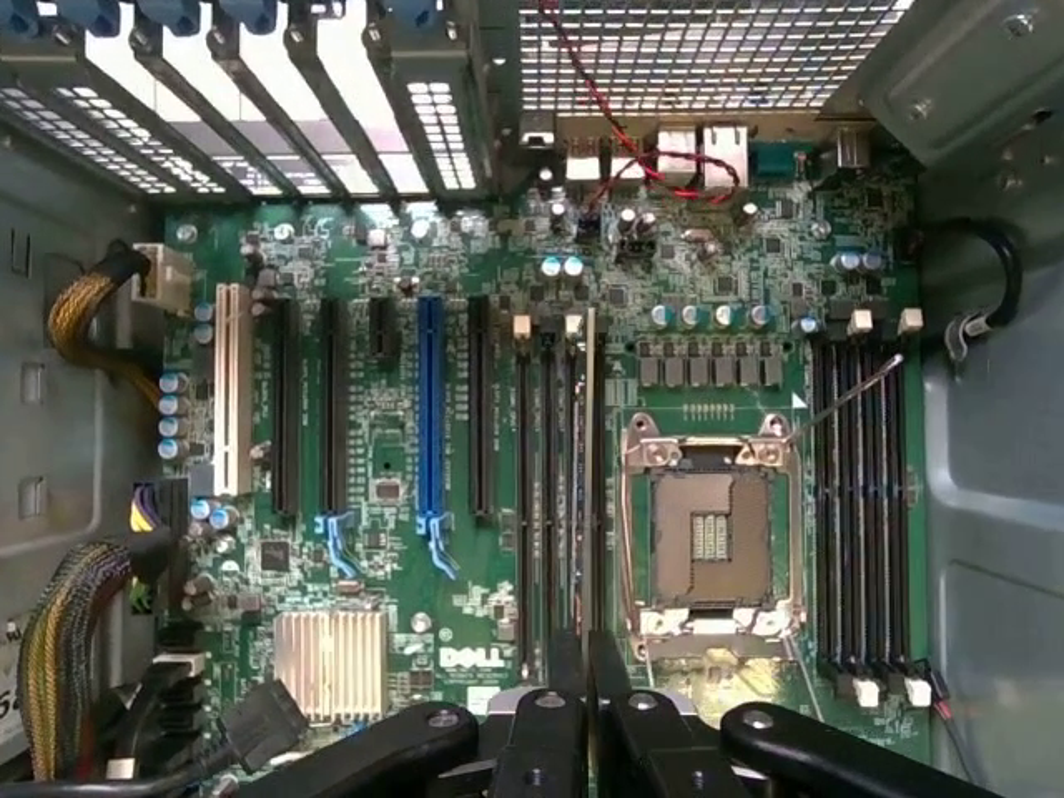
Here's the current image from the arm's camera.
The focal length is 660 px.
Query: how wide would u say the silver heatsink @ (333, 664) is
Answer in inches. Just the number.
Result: 1.8
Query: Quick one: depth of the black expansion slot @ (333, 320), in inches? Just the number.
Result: 10.6
